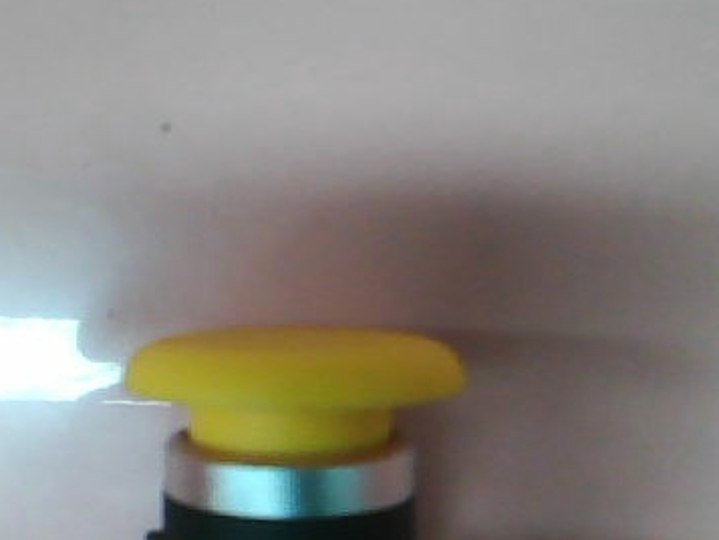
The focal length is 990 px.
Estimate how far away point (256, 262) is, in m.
0.135
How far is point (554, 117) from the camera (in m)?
0.134
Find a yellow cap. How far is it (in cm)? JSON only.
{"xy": [270, 391], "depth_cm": 10.2}
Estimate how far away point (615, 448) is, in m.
0.138
